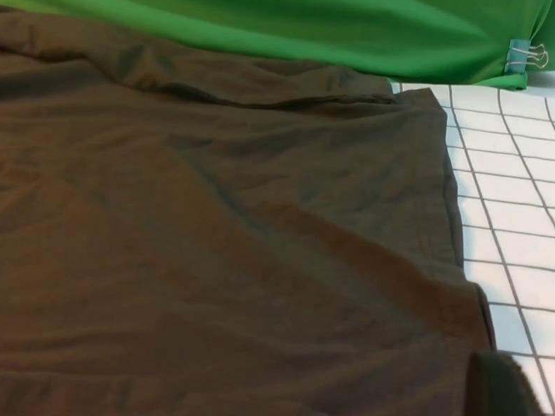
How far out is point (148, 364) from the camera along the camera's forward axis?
0.30 m

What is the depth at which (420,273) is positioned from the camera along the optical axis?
1.191ft

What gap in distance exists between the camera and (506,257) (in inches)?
15.76

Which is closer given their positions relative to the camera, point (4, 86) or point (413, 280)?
point (413, 280)

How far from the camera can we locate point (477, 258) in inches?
15.60

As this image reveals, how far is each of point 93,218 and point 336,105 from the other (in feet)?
0.79

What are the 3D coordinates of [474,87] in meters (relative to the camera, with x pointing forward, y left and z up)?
(0.633, -0.197, 0.122)

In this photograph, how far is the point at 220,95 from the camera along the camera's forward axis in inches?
21.55

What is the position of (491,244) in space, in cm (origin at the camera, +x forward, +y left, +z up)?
(41.1, -14.0, -2.4)

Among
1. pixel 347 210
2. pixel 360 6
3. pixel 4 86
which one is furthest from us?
pixel 360 6

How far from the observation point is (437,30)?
2.001 feet

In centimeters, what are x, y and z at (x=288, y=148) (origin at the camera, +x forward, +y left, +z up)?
(48.7, -0.9, 4.5)

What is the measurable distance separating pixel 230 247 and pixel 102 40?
290 millimetres

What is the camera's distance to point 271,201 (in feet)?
1.39

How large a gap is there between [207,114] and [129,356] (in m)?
0.26

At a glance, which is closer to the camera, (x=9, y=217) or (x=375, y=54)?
(x=9, y=217)

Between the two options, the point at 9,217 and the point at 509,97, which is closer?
the point at 9,217

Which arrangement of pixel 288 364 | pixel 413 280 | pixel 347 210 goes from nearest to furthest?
pixel 288 364
pixel 413 280
pixel 347 210

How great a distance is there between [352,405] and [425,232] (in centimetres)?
15.3

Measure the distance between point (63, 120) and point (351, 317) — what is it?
27.2 cm

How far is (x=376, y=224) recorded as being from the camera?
16.22 inches

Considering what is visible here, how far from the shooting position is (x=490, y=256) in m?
0.40

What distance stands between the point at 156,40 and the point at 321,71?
0.508ft
